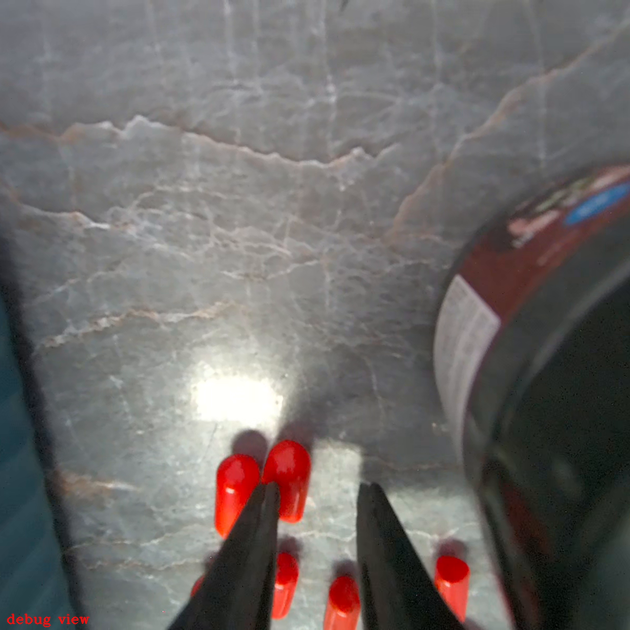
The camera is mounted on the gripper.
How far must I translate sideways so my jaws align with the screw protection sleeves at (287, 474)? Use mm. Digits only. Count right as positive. -8
